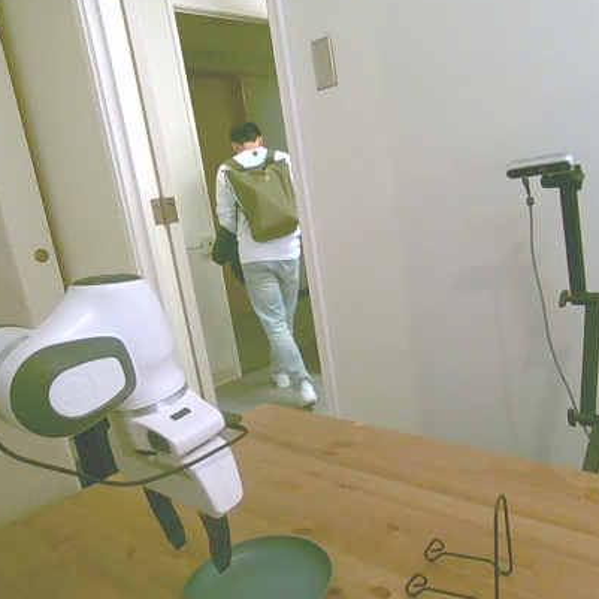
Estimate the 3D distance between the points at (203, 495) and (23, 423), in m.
0.184
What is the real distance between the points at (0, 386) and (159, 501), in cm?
25.5
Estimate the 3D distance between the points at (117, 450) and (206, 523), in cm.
15.3
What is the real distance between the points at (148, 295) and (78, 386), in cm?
11.7
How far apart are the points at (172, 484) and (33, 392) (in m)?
0.196
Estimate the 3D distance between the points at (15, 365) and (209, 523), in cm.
26.0
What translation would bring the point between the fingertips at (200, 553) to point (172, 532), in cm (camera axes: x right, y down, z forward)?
-3.9, -2.0, 1.4
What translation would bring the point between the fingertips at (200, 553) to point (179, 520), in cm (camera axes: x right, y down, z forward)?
-3.1, -3.3, 2.2
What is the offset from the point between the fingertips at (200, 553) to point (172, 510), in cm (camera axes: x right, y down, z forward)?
-3.8, -4.9, 1.2
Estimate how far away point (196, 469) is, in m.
0.577
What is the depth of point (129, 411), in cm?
59.1
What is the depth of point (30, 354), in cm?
50.4
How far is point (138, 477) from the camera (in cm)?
68.8
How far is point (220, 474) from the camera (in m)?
0.593
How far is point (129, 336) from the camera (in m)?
0.567
